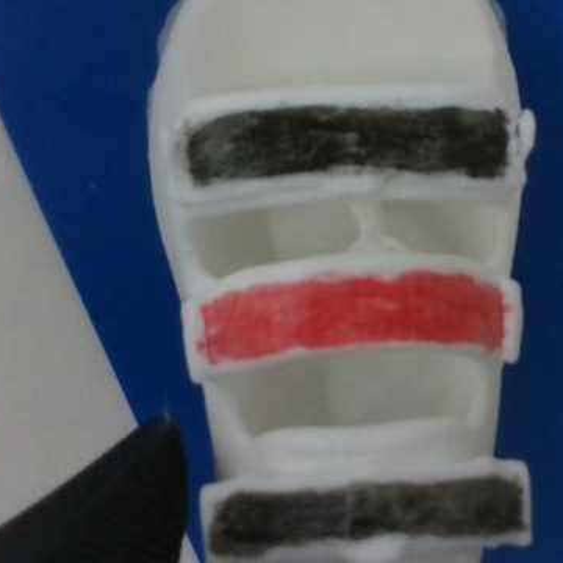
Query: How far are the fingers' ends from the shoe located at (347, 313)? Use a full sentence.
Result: The Euclidean distance from the gripper fingertips to the shoe located at (347, 313) is 4.1 cm.
